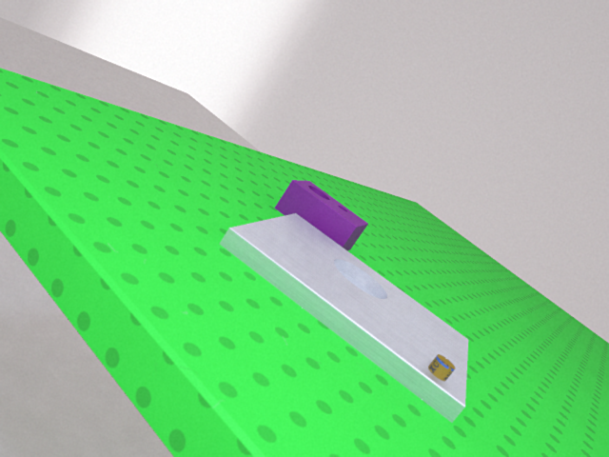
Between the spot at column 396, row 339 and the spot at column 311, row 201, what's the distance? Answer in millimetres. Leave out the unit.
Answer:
165
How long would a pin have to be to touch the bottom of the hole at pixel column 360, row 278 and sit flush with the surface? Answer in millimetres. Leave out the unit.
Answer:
9
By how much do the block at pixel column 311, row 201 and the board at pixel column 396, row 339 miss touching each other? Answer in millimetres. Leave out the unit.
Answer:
15
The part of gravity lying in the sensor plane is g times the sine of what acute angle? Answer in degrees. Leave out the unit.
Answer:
76
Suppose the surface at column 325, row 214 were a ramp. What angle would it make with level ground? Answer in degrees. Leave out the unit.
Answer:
90
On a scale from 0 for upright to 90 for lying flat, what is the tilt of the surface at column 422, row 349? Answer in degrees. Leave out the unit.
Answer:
90
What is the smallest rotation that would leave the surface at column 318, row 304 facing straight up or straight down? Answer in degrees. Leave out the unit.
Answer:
90
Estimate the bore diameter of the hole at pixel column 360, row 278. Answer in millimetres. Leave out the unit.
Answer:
44
